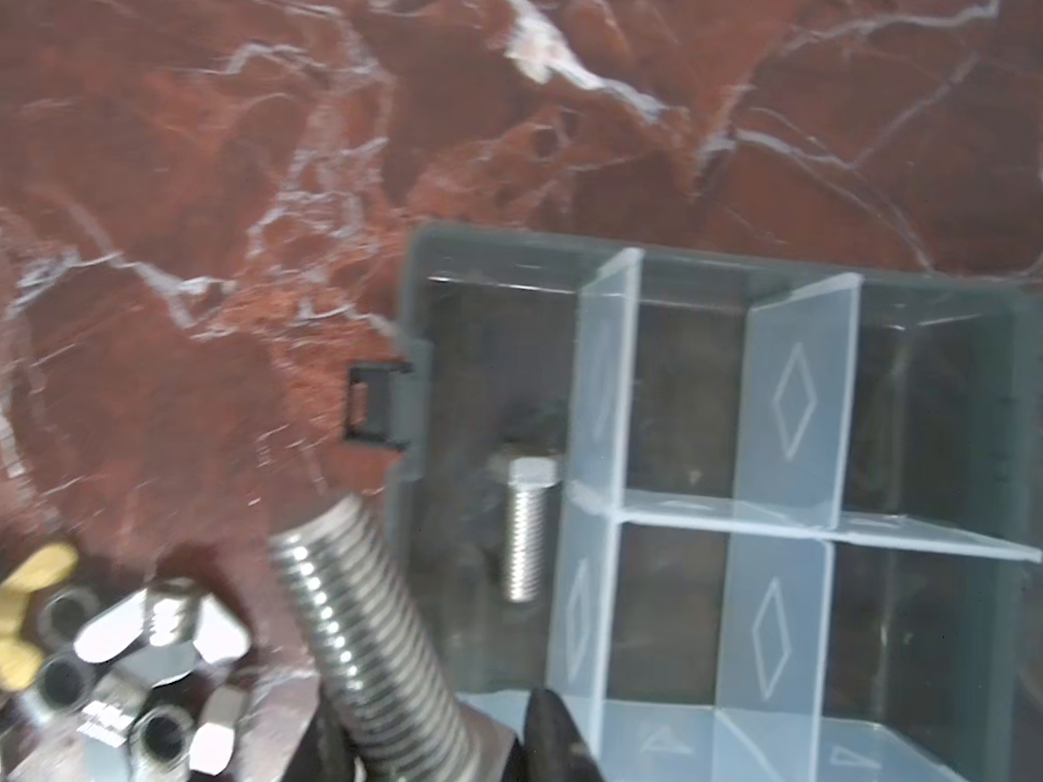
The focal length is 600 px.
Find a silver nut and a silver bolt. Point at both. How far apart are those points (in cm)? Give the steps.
Silver nut: pixel (225, 707), depth: about 20.8 cm
Silver bolt: pixel (528, 473), depth: about 20.6 cm
Difference in the image plane: about 12.9 cm
Depth difference = 20.8 - 20.6 = 0.2 cm
Total distance = sqrt(difference in the image plane^2 + depth difference^2) = sqrt(12.9^2 + 0.2^2) = 12.9 cm
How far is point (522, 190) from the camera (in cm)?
23.3
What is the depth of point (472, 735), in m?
0.085
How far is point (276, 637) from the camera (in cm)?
22.5
